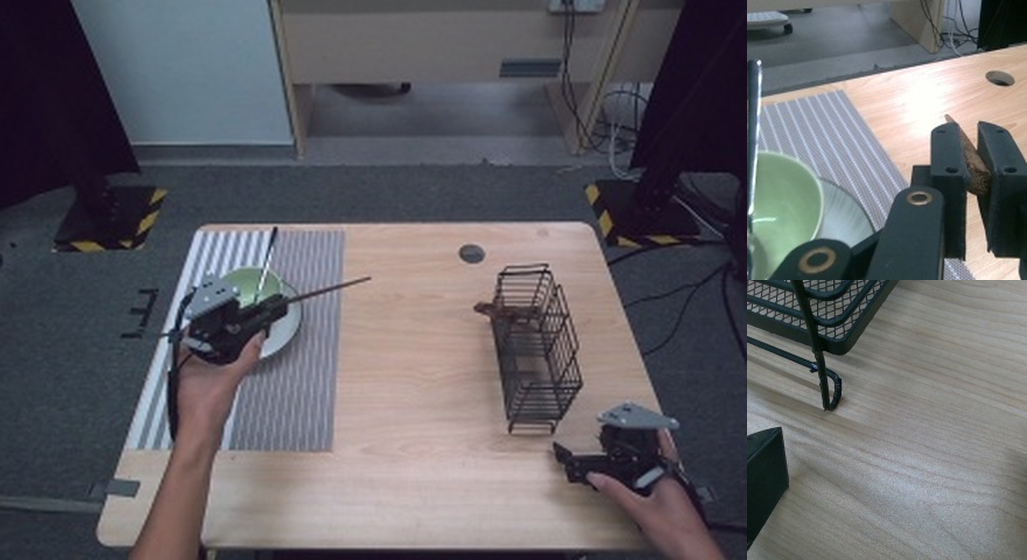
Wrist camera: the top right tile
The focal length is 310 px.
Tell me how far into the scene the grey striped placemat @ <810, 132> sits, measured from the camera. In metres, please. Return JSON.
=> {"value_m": 0.383}
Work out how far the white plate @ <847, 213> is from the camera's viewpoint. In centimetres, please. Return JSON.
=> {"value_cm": 27.0}
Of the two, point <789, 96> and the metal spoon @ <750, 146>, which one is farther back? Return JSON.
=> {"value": "point <789, 96>"}
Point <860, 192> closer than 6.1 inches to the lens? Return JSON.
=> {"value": false}
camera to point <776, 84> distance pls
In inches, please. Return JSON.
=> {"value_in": 59.5}
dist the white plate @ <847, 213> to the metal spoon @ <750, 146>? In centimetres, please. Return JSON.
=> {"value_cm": 9.1}
